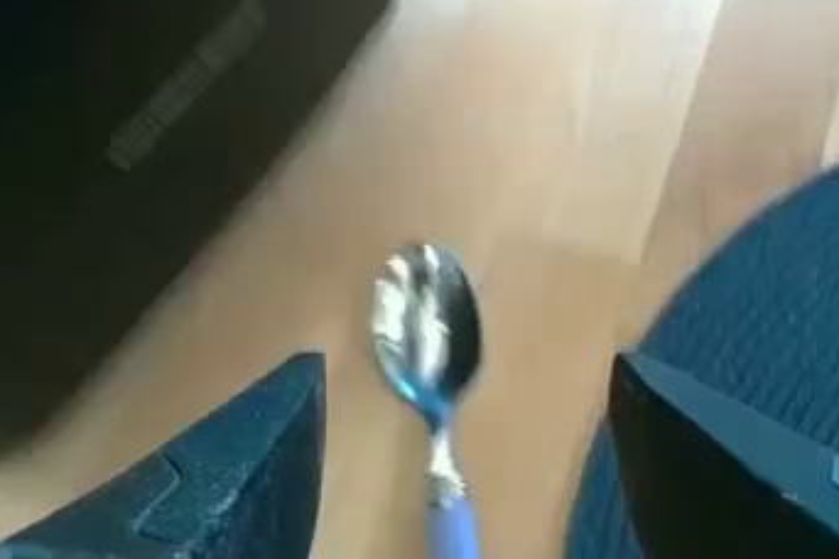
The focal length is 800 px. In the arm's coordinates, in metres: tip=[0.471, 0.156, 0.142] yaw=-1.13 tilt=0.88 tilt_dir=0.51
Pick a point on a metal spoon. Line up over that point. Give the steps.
Metal spoon: at (430, 346)
Going straight down, the gripper lands at: (473, 546)
Offset right in the image ≈ -0.011 m
Offset up in the image ≈ 0.061 m
Image right, in the arm's axes = (cos(yaw), sin(yaw)) = (cos(-1.13), sin(-1.13)) = (0.427, -0.904)
Image up, in the arm's axes = (-sin(yaw), cos(yaw)) = (0.904, 0.427)
Move = offset right * image right + offset up * image up = -0.011 * (0.427, -0.904) + 0.061 * (0.904, 0.427) = (0.050, 0.036) m
New position = tip + move = (0.471, 0.156) + (0.050, 0.036) = (0.521, 0.192) m
Length of the move = sqrt(0.050^2 + 0.036^2) = 0.062 m
Lined up before the move (within 0.02 m)? 0.062 >= 0.02, so no
